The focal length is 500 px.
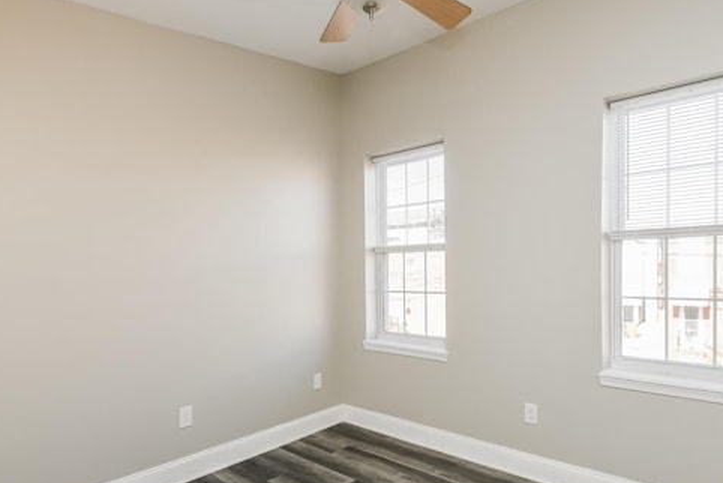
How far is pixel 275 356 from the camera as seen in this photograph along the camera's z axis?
3619mm

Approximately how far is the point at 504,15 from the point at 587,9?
0.51m

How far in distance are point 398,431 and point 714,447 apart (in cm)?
201

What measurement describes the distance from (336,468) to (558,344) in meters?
1.61

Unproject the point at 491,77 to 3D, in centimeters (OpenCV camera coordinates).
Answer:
(81, -102, 314)

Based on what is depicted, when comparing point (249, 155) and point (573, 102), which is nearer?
point (573, 102)

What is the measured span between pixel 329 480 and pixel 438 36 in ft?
9.72

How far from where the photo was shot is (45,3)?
107 inches

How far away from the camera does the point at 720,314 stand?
2339 millimetres

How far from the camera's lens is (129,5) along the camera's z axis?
9.44 feet

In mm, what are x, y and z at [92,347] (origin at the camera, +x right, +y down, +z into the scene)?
(-1494, 592, 2768)

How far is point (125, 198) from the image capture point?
2.94 meters

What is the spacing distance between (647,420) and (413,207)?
2.07 m

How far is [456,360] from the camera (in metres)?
3.29

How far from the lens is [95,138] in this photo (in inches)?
112

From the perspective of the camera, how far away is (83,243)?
109 inches

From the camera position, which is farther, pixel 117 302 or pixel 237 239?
pixel 237 239

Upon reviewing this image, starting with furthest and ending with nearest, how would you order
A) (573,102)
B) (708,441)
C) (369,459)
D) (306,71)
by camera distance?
1. (306,71)
2. (369,459)
3. (573,102)
4. (708,441)

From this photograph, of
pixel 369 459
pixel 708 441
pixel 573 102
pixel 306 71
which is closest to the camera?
pixel 708 441

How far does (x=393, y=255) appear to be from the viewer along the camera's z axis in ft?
12.9

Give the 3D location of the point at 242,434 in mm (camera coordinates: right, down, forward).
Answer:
(-825, 1339, 3392)

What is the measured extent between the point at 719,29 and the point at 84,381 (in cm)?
365

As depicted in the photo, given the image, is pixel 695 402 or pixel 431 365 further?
pixel 431 365
